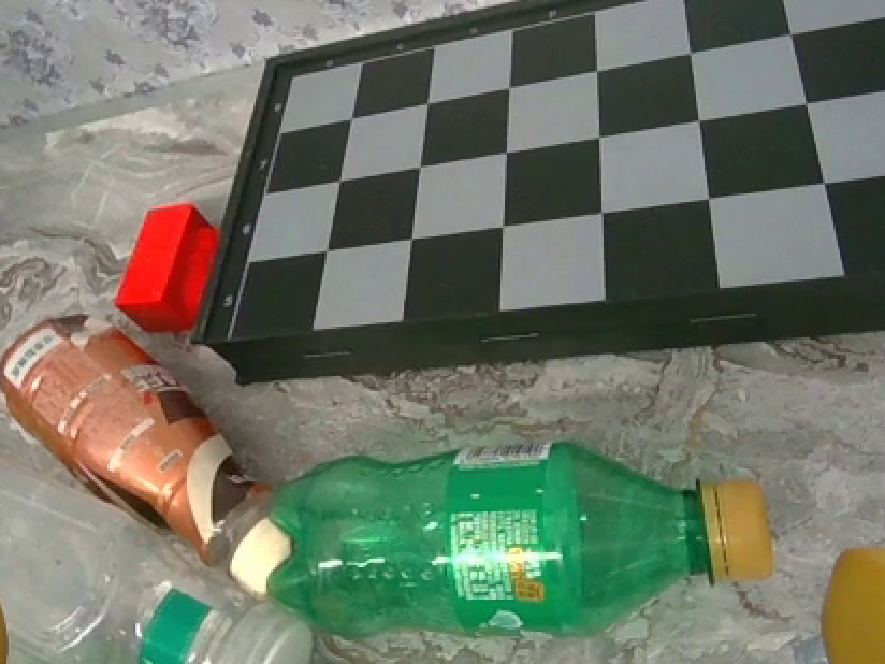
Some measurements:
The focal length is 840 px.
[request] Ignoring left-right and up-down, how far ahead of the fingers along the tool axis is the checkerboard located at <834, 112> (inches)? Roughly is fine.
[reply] 10 inches
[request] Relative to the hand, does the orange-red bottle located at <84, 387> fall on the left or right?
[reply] Left
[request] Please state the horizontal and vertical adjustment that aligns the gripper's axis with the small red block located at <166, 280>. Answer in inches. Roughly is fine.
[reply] 5 inches to the left, then 4 inches down
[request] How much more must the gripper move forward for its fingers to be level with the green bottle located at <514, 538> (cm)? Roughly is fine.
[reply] 12 centimetres
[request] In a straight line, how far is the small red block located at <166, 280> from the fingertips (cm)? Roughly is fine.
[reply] 34 centimetres
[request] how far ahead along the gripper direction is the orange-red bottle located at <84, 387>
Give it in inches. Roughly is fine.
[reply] 9 inches
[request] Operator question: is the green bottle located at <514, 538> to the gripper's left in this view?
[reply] Nope
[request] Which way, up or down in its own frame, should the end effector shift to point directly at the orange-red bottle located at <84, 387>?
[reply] Down
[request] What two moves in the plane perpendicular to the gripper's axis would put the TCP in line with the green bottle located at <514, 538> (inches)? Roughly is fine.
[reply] 1 inch to the right, then 4 inches down
